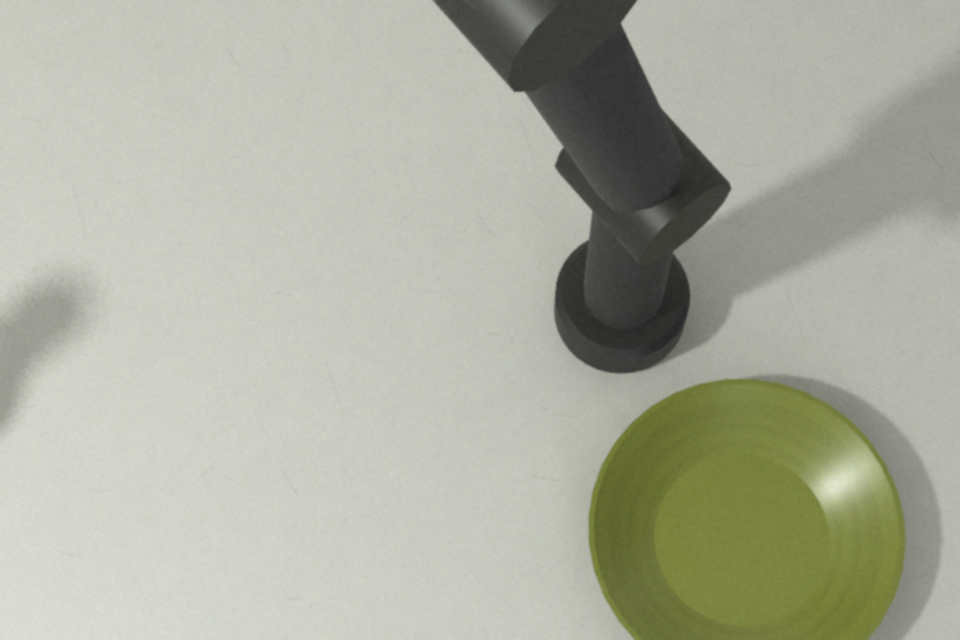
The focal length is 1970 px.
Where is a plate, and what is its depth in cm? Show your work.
Position in the image: (746, 519)
Edge pixels: (590, 509), (901, 509)
Size in the image = 901 - 590 = 311 px
Actual size: about 16.3 cm
Depth = focal length * actual size / size in the image = 1970 * 16.3 / 311 = 103.3 cm
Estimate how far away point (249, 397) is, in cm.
108.2
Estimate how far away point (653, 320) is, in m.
1.056
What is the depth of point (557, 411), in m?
1.077
